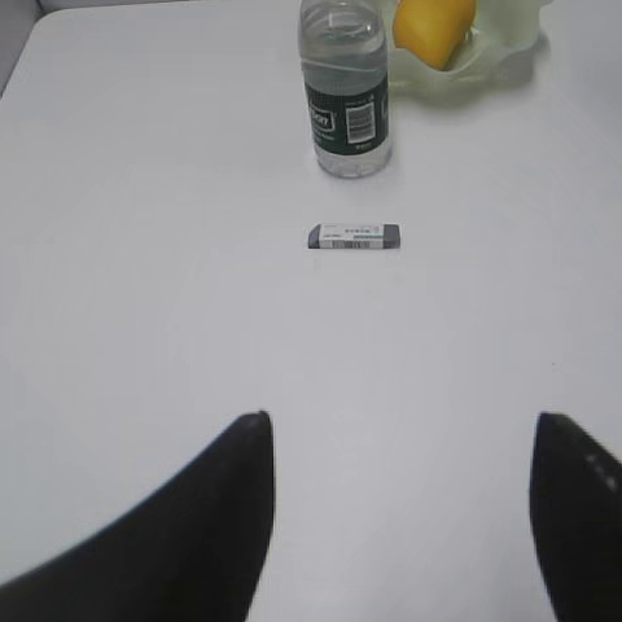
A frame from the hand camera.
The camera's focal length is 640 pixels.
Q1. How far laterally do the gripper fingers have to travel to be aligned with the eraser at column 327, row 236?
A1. Left: 46 millimeters.

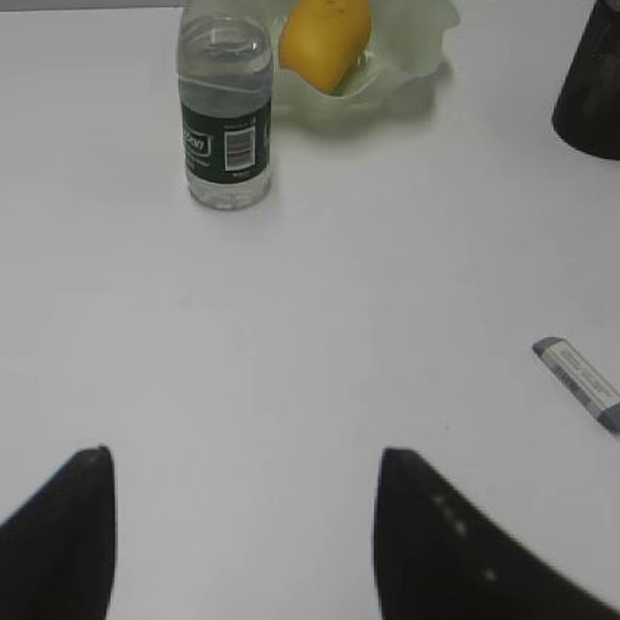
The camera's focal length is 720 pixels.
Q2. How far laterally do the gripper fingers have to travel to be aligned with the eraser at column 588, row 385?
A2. Right: 190 millimeters.

